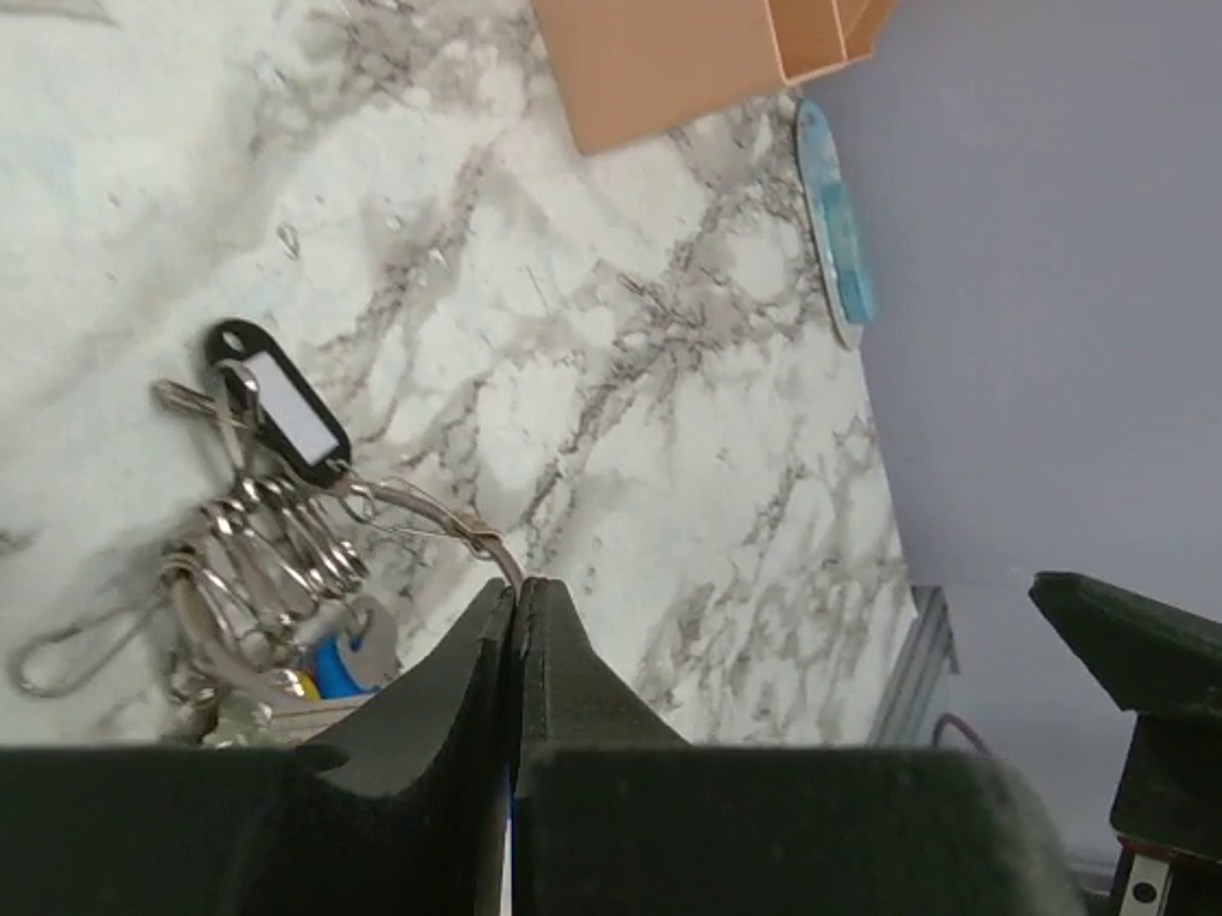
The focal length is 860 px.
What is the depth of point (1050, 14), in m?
0.51
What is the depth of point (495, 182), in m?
0.30
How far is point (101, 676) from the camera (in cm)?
18.5
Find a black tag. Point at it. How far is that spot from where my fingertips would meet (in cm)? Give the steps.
Where the fingertips would meet: pixel (521, 599), depth ~ 14.9 cm
Black tag: pixel (300, 431), depth ~ 22.1 cm
Forward = object depth - fingertip depth = 22.1 - 14.9 = 7.2 cm
Right of the fingertips ~ -6.1 cm
Down from the fingertips ~ -3.4 cm
Straight-line distance = sqrt(forward**2 + right**2 + down**2) = sqrt(7.2**2 + (-6.1)**2 + (-3.4)**2) = 10.0 cm
